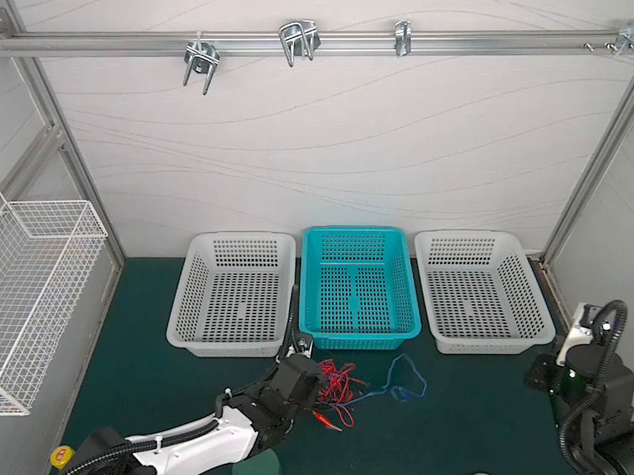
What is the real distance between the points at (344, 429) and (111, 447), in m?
0.555
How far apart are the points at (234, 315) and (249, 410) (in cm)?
50.2
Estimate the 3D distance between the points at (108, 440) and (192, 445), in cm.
9.3
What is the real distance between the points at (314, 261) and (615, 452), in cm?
82.4
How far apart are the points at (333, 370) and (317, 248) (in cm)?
40.2
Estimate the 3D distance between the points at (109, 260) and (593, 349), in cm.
116.4
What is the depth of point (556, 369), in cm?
62.5
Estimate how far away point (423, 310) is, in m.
1.004
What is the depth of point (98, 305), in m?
1.173
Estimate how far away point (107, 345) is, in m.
1.070
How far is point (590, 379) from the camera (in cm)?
50.0
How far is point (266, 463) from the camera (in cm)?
77.2
